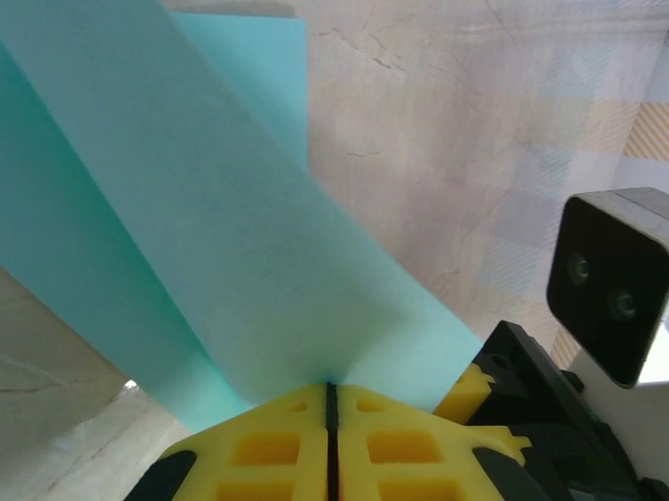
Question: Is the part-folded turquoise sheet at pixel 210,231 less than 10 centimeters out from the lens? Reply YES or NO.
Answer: YES.

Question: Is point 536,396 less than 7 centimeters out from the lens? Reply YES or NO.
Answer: NO.

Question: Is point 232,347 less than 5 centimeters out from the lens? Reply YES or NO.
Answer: NO.

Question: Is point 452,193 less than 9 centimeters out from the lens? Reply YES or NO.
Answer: NO.

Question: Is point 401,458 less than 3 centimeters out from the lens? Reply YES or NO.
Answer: NO.

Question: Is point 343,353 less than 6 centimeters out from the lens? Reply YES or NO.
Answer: NO.

